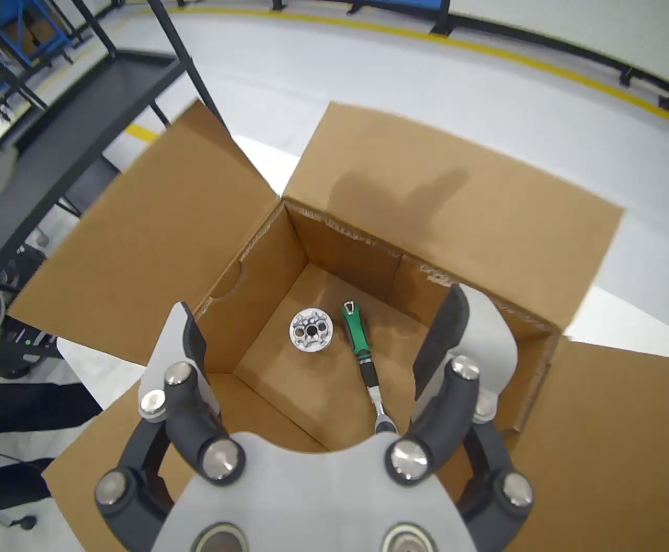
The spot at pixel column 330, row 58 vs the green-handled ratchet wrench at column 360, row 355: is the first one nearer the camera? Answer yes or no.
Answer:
no
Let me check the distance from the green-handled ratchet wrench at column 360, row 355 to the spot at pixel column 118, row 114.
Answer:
The Euclidean distance from the green-handled ratchet wrench at column 360, row 355 to the spot at pixel column 118, row 114 measures 69.3cm.
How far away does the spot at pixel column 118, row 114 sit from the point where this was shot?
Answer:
Measured from the camera, the spot at pixel column 118, row 114 is 51.0cm away.
